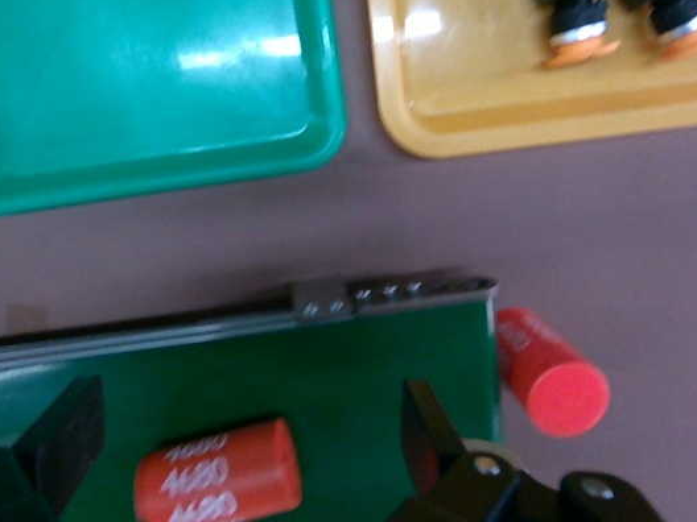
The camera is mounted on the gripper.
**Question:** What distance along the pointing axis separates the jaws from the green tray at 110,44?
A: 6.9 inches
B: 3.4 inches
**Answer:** A

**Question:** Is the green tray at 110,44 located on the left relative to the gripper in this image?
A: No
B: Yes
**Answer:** B

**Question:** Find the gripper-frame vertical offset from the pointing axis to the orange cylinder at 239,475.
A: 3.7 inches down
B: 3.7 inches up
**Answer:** A

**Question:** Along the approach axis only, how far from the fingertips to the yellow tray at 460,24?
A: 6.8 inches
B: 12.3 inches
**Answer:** A

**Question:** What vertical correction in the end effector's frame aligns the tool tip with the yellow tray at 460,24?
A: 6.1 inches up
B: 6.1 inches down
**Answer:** A

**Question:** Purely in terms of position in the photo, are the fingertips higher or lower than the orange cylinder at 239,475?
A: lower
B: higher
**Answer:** B

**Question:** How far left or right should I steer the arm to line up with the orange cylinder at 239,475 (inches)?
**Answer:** 0.6 inches left

